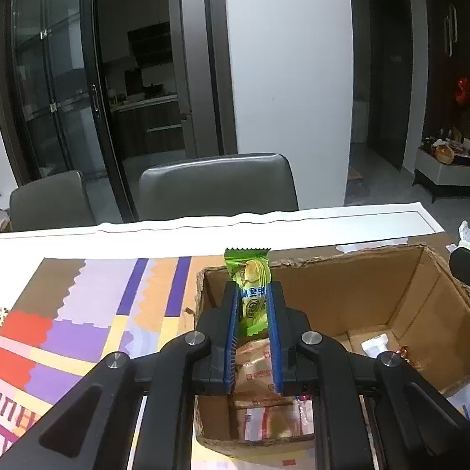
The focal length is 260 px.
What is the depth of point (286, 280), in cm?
23.5
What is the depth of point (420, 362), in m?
0.23
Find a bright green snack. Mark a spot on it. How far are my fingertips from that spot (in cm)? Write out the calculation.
Where the fingertips would meet: pixel (251, 290), depth ≈ 13.1 cm
Bright green snack: pixel (247, 266), depth ≈ 12.3 cm
Forward = object depth - fingertip depth = 12.3 - 13.1 = -0.8 cm
Right of the fingertips ≈ -0.2 cm
Down from the fingertips ≈ -1.4 cm
Total distance = sqrt(forward^2 + right^2 + down^2) = sqrt((-0.8)^2 + (-0.2)^2 + (-1.4)^2) = 1.6 cm
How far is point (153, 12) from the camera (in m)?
2.25
